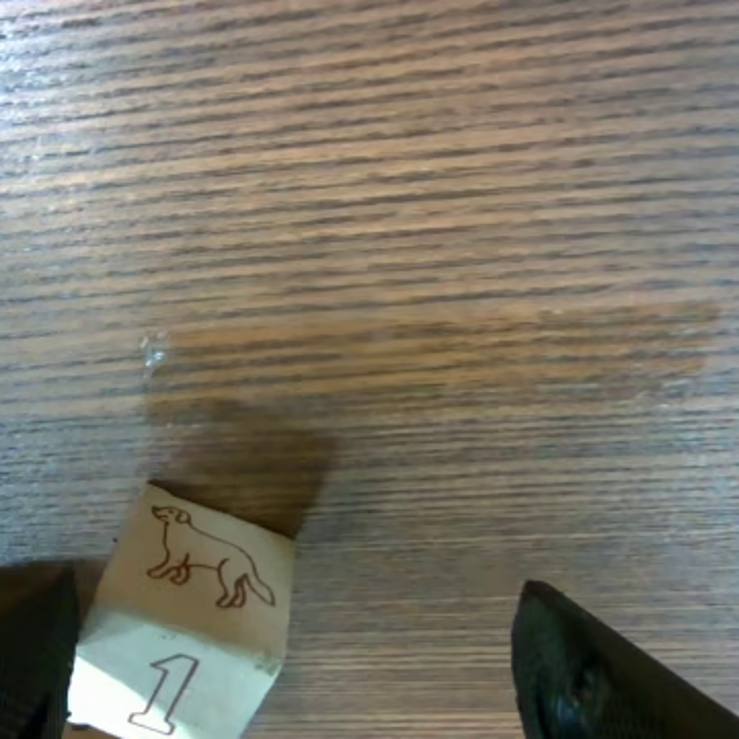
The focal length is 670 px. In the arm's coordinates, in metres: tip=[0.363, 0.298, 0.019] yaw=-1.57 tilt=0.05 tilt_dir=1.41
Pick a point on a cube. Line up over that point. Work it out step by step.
Cube: at (185, 627)
Spot straight below the gripper: (303, 493)
Error right in the image ~ -0.016 m
Error up in the image ~ -0.007 m
Image right, in the arm's axes = (cos(yaw), sin(yaw)) = (cos(-1.57), sin(-1.57)) = (0.001, -1.000)
Image up, in the arm's axes = (-sin(yaw), cos(yaw)) = (1.000, 0.001)
Move = error right * image right + error up * image up = -0.016 * (0.001, -1.000) + (-0.007) * (1.000, 0.001) = (-0.007, 0.016) m
New position = tip + move = (0.363, 0.298) + (-0.007, 0.016) = (0.356, 0.314) m
Distance to move = sqrt((-0.007)**2 + 0.016**2) = 0.017 m
Lined up before the move (within 0.02 m)? 0.017 < 0.02, so yes
